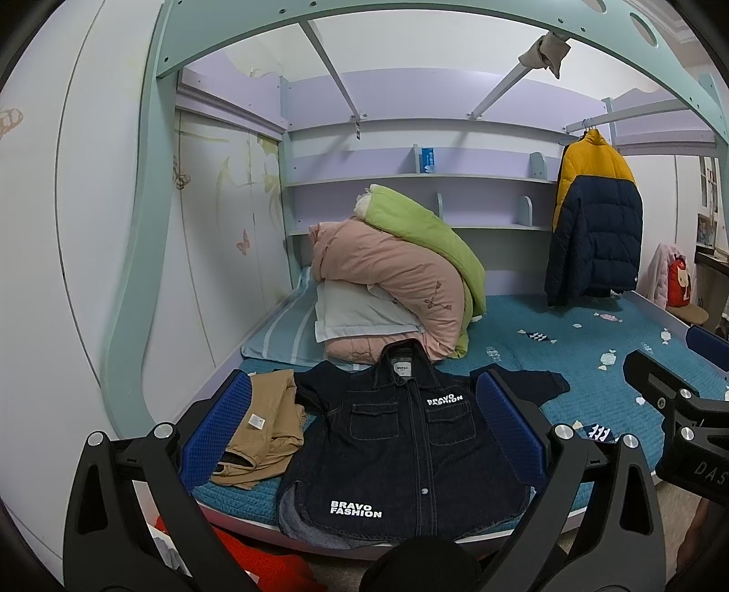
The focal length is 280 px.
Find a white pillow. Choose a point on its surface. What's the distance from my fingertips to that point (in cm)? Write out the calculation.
Where the fingertips would meet: at (361, 366), depth ~ 13.1 cm
White pillow: at (347, 311), depth ~ 83.0 cm
Ahead = object depth - fingertip depth = 83.0 - 13.1 = 69.9 cm
Right of the fingertips ~ -4.1 cm
Down from the fingertips ~ 1.8 cm
Straight-line distance = sqrt(ahead**2 + right**2 + down**2) = sqrt(69.9**2 + (-4.1)**2 + 1.8**2) = 70.0 cm
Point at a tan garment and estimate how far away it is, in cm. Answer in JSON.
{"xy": [267, 449], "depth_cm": 43.5}
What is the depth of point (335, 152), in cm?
114.8
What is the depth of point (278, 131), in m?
1.04
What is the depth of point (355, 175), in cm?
116.7
